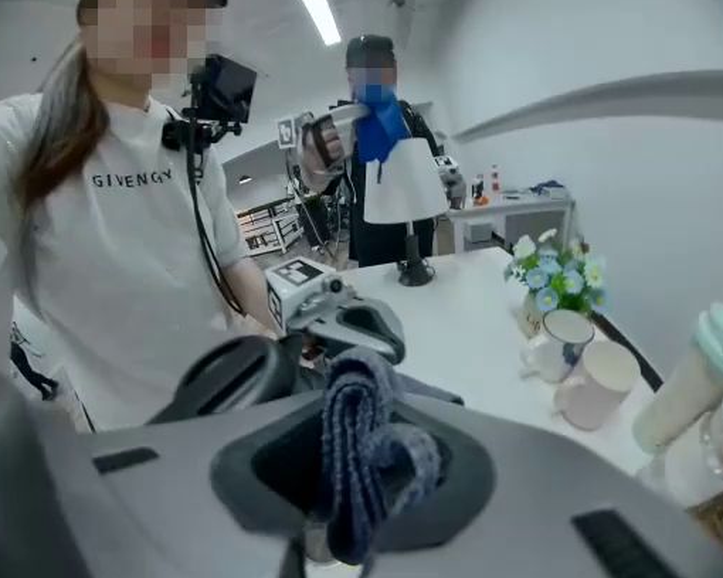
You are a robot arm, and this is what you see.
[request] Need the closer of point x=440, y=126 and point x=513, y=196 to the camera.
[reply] point x=513, y=196
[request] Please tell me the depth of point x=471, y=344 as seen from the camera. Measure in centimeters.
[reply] 36.3 cm
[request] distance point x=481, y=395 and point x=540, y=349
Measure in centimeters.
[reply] 10.7 cm
